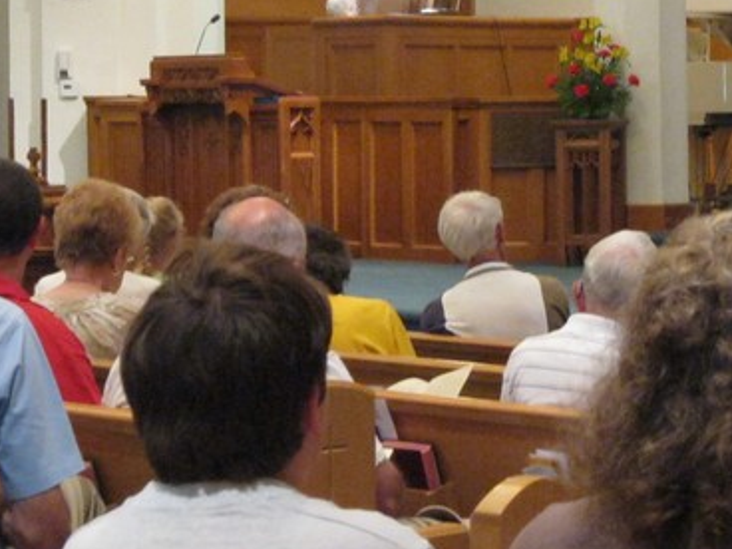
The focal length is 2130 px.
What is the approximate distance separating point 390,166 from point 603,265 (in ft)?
24.7

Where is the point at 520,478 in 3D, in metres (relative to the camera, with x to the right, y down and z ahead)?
(0.19, 0.25, 2.63)

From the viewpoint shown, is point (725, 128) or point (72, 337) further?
point (725, 128)

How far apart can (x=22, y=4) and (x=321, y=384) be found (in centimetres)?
1048

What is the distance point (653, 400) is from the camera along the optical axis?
195 centimetres

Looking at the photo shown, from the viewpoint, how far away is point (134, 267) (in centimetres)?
565

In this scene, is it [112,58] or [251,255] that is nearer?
[251,255]

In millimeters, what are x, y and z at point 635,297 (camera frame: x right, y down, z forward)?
(255, 21, 2027)

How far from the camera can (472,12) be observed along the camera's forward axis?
52.5ft

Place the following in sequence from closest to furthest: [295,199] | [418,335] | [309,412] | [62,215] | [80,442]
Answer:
1. [309,412]
2. [80,442]
3. [62,215]
4. [418,335]
5. [295,199]

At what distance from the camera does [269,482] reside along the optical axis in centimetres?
219

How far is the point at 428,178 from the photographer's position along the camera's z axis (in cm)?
1150

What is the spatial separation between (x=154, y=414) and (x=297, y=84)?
12414 millimetres

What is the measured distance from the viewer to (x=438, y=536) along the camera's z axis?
3.23m

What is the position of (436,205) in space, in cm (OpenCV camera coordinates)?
(38, -37, 1147)

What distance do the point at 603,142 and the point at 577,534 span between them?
940 centimetres

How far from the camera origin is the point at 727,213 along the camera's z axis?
7.44ft

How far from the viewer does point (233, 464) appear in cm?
219

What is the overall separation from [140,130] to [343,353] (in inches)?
267

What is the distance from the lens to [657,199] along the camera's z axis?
37.7ft

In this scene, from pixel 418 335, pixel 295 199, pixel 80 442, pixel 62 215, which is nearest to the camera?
pixel 80 442

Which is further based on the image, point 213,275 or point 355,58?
point 355,58

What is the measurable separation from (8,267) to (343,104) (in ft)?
25.2
